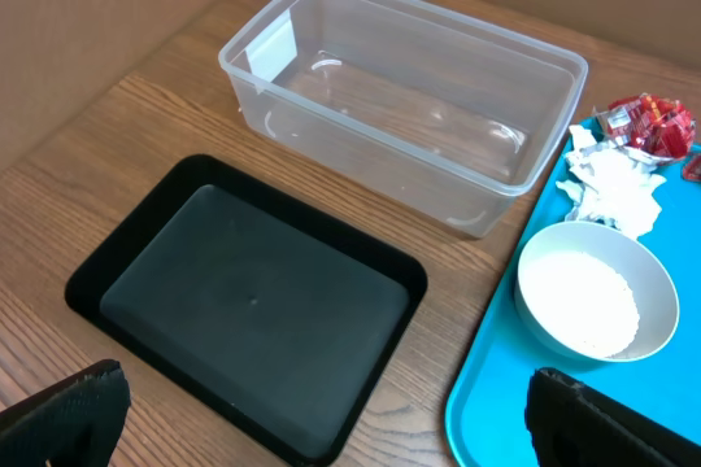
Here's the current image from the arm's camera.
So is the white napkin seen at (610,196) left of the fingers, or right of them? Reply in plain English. With respect to the fingers, the white napkin seen at (610,196) is located on the right.
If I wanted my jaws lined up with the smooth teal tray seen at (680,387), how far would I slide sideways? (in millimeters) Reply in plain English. The horizontal offset in the image from the tool tip to the smooth teal tray seen at (680,387) is 285 mm to the right.
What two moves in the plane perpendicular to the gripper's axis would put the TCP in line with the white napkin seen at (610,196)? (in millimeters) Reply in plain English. The alignment correction needed for the white napkin seen at (610,196) in the gripper's frame is 264 mm to the right and 68 mm down.
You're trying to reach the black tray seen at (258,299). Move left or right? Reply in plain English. The lateral correction needed for the black tray seen at (258,299) is to the left.
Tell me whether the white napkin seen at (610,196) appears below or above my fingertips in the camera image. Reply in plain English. The white napkin seen at (610,196) appears above the fingertips in the camera image.
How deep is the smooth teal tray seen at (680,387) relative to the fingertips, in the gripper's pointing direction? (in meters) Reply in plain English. Depth-wise, along the approach, the smooth teal tray seen at (680,387) lies in front of the fingers by 0.179 m.
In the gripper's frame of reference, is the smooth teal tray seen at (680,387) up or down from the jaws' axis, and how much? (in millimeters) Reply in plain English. In the gripper's frame, the vertical correction needed to align with the smooth teal tray seen at (680,387) is 188 mm down.
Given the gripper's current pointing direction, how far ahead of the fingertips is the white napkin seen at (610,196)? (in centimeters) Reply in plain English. Measured along the approach axis, the fingertips are short of the white napkin seen at (610,196) by 29.8 cm.
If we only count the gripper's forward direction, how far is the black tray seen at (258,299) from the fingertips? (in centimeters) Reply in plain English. The gripper's remaining advance to be level with the black tray seen at (258,299) is 25.3 cm.
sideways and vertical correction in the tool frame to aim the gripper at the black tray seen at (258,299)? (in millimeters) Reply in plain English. The in-plane displacement from the gripper axis to the black tray seen at (258,299) amounts to 65 mm to the left and 153 mm down.
